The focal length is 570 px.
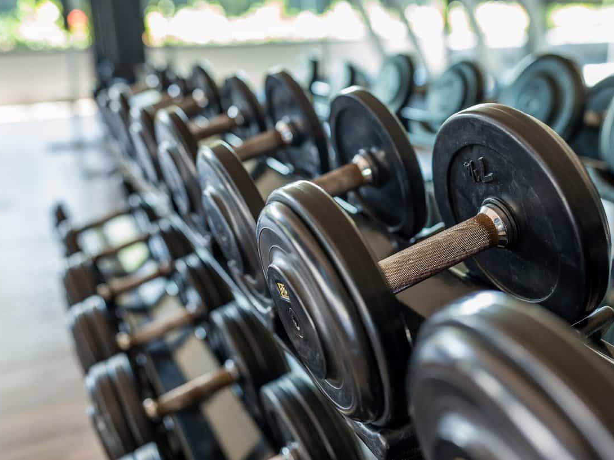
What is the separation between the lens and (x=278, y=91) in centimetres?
136

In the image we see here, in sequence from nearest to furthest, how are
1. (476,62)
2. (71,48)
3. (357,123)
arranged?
(357,123)
(476,62)
(71,48)

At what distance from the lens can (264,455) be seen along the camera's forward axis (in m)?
1.37

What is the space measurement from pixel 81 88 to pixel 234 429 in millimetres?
5294

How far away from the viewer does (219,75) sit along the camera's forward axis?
6013mm

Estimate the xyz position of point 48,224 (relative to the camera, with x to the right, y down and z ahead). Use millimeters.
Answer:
(-1346, -29, 2974)

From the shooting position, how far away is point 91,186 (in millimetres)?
3579

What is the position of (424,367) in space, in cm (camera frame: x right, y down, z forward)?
(8, 9, 38)

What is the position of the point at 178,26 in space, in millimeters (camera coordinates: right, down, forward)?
(-1272, -2015, 5627)

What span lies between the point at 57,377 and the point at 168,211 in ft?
2.00

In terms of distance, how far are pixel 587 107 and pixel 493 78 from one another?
36.0 inches

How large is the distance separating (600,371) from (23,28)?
20.5 feet

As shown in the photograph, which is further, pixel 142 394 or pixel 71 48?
pixel 71 48

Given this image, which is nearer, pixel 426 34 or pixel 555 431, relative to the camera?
pixel 555 431

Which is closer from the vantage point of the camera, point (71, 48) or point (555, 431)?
point (555, 431)

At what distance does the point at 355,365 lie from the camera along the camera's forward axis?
58cm

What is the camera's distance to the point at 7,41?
18.1 feet

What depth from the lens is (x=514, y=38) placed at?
5147mm

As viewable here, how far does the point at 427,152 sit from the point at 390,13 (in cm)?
422

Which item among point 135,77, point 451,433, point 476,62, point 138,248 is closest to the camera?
point 451,433

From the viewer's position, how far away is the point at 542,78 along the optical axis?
1529 millimetres

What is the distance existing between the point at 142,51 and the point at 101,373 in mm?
3601

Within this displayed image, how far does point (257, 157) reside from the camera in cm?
142
